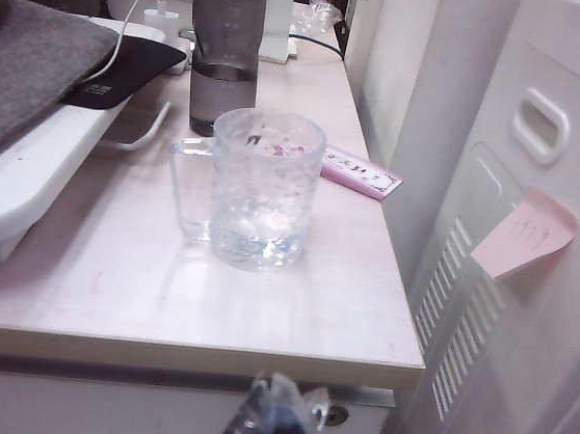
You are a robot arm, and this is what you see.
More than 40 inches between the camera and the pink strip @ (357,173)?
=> No
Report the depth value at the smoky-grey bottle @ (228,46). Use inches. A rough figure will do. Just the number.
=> 18
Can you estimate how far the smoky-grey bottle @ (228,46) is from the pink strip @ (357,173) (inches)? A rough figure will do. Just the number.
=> 7
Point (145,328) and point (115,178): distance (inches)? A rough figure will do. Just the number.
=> 7
